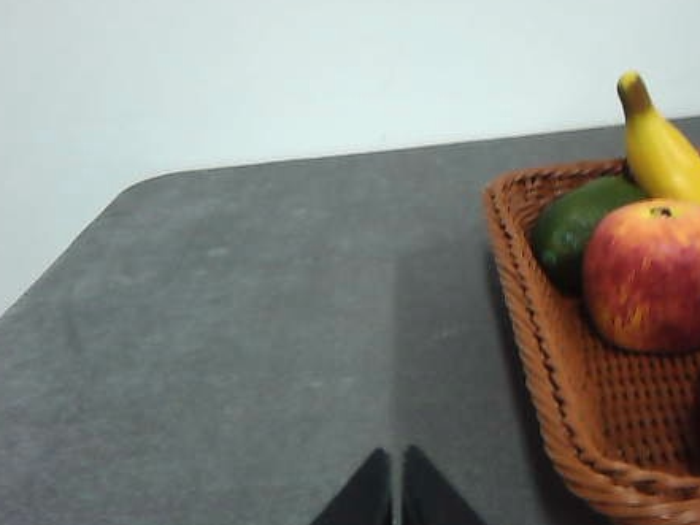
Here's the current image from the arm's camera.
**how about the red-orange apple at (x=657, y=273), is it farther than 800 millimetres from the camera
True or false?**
false

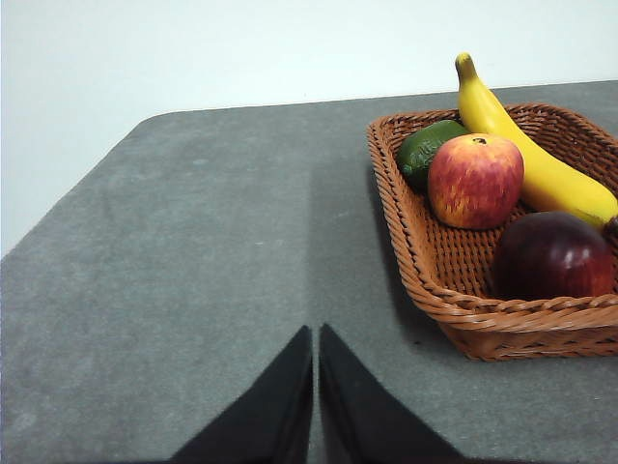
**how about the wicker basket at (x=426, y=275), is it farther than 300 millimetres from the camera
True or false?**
false

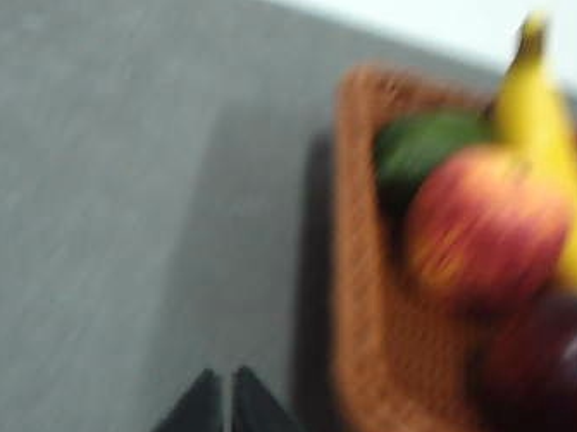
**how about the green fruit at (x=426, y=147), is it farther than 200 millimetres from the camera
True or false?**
true

